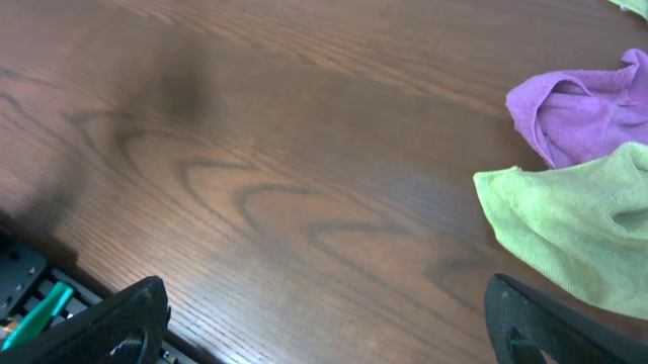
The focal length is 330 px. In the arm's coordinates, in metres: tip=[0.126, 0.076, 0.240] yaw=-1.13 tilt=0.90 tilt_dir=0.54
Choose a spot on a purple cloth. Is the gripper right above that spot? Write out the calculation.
Purple cloth: at (579, 109)
Going straight down, the gripper lands at: (354, 333)
Error right in the picture ≈ 0.248 m
Error up in the picture ≈ 0.214 m
Picture right, in the arm's axes = (cos(yaw), sin(yaw)) = (cos(-1.13), sin(-1.13)) = (0.427, -0.904)
Picture up, in the arm's axes = (-sin(yaw), cos(yaw)) = (0.904, 0.427)
Move = error right × picture right + error up × picture up = 0.248 × (0.427, -0.904) + 0.214 × (0.904, 0.427) = (0.299, -0.133) m
Goal = tip + move = (0.126, 0.076) + (0.299, -0.133) = (0.425, -0.057) m
Length of the move = √(0.299² + (-0.133)²) = 0.327 m
Lined up (within 0.02 m)? 0.327 ≥ 0.02, so no
